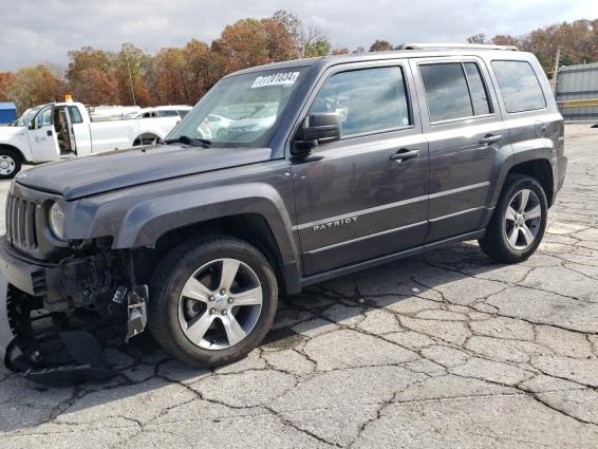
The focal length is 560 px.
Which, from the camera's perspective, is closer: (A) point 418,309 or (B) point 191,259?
(B) point 191,259

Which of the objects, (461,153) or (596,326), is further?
(461,153)

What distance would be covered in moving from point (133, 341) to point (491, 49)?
13.0 ft

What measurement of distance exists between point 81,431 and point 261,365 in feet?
3.66

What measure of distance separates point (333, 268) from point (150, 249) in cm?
128

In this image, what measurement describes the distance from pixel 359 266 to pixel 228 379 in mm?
1303

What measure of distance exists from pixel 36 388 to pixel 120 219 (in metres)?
1.20

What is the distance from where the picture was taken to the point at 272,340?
385cm

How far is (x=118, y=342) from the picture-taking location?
12.7 ft

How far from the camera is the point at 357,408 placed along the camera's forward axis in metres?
2.93

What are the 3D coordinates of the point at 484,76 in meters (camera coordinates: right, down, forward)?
(1.59, -1.27, 4.85)

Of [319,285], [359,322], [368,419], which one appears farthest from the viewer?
[319,285]

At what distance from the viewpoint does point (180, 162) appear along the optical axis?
3458 mm

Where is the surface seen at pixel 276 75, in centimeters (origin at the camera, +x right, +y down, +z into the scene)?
(-17, -111, 419)

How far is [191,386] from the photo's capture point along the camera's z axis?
326cm

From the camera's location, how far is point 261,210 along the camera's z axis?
3466 mm

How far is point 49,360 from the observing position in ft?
11.0

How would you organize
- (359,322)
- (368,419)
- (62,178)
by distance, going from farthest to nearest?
1. (359,322)
2. (62,178)
3. (368,419)

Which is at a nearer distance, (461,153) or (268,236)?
(268,236)

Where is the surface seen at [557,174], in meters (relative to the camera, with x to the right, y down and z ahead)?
(2.48, -0.48, 5.41)

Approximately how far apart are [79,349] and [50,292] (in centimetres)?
40

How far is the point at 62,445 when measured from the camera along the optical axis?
8.88ft

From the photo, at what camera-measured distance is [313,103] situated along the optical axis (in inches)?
151
